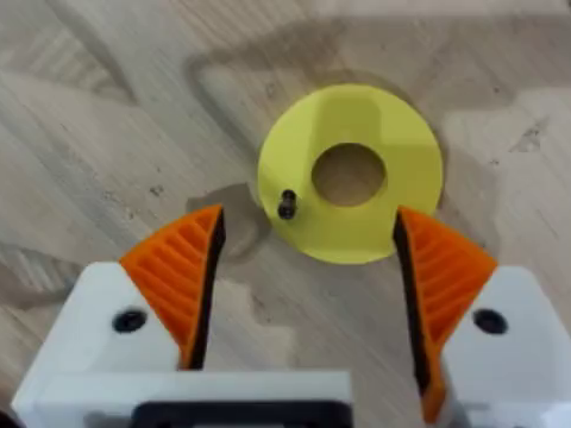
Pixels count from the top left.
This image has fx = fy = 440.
Question: What's the distance between point (389, 409) and point (230, 270)?
a. 0.133 m b. 0.213 m
Answer: a. 0.133 m

Question: Based on this photo, what's the distance between point (401, 352) and the tiny dark metal screw at (287, 205)?
a. 0.122 m b. 0.045 m c. 0.074 m d. 0.200 m
Answer: a. 0.122 m

Question: How far away does point (401, 352) sit from the point where this was shot?
a. 0.258 m b. 0.136 m
Answer: a. 0.258 m

